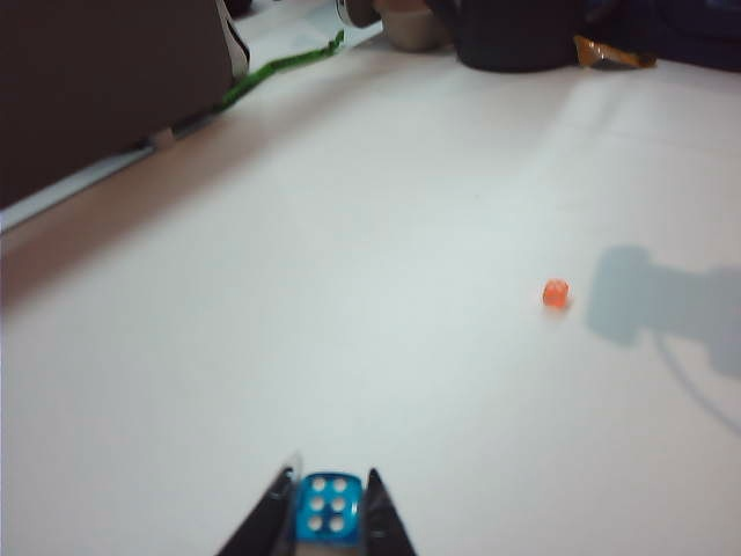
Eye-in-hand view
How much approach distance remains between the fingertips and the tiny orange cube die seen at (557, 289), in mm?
Close to 198 millimetres.

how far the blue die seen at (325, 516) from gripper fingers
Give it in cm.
I estimate 0.5 centimetres.

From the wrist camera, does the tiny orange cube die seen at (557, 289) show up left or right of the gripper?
Should be right.

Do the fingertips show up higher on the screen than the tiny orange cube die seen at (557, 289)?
No.

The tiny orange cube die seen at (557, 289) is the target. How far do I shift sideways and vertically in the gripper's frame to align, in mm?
It's 109 millimetres right and 72 millimetres down in the gripper's frame.

